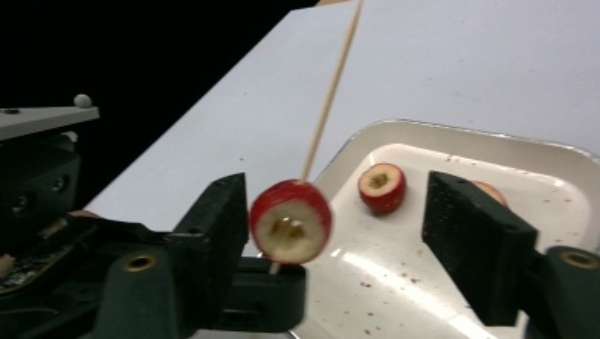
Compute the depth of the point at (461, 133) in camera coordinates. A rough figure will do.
0.20 meters

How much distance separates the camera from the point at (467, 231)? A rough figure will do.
0.08 meters

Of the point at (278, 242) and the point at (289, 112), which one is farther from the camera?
The point at (289, 112)

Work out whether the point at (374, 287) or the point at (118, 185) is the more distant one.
The point at (118, 185)

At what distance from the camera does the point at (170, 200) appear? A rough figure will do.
0.36 meters

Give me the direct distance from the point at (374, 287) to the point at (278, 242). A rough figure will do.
0.08 meters

